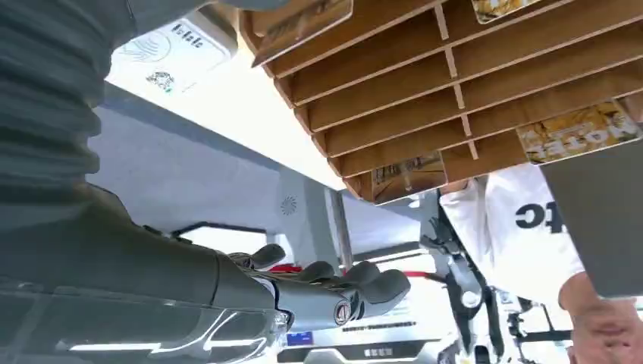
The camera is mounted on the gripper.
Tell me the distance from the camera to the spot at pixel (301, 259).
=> 1506 mm
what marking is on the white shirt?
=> dark printed lettering
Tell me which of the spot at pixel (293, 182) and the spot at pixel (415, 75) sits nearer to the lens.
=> the spot at pixel (415, 75)
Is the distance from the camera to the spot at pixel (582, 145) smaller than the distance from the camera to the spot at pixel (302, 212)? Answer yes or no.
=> yes
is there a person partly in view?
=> yes, someone in a white shirt can be seen on the right side.
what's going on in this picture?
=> a dark grey robot hand is reaching out near a brown slotted rack holding a few cards, with a person in a white shirt and some robotic equipment in the background.
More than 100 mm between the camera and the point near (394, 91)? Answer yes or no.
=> yes
